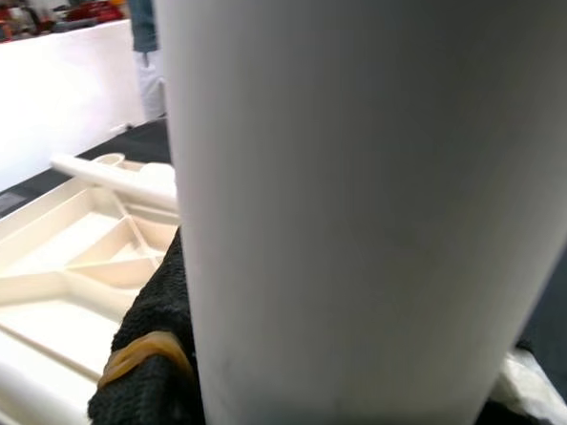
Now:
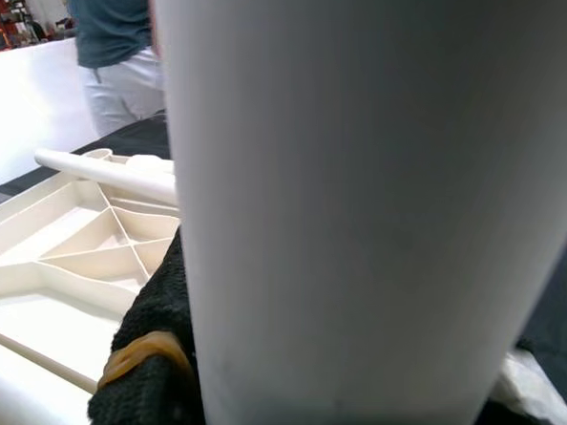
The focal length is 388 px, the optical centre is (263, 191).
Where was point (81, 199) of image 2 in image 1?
[97, 205]
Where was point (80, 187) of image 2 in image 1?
[95, 194]
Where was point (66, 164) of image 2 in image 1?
[78, 170]
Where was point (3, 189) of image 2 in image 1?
[17, 190]
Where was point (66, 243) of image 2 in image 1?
[88, 251]
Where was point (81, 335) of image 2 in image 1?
[107, 342]
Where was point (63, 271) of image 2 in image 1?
[86, 279]
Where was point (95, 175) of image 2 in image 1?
[109, 182]
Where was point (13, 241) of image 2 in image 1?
[34, 246]
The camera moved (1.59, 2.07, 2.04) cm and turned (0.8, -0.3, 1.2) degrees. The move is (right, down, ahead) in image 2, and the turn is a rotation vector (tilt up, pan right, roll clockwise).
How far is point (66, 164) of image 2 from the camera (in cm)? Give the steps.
Same point in image 1: (78, 170)
Lens distortion: small
Without the rotation = (78, 170) rotated by (-0.8, 0.3, -1.2) degrees = (80, 179)
Shift in y = 179 - 164 = 15 px
Pixels from centre = 179 - 191 = -12 px
Depth = (focal length × move down - pixels from centre × move ahead) / shift = (388 × 2.07 - (-12) × 2.04) / 15 = (803.16 - (-24.48)) / 15 = 827.64 / 15 = 55.2 cm
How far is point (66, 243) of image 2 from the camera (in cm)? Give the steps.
Same point in image 1: (88, 251)
Lens distortion: small
Without the rotation = (88, 251) rotated by (-0.8, 0.3, -1.2) degrees = (91, 260)
Shift in x = 91 - 66 = 25 px
Pixels from centre = 91 - 263 = -172 px
Depth = (focal length × move right - pixels from centre × move ahead) / shift = (388 × 1.59 - (-172) × 2.04) / 25 = (616.92 - (-350.88)) / 25 = 967.8 / 25 = 38.7 cm
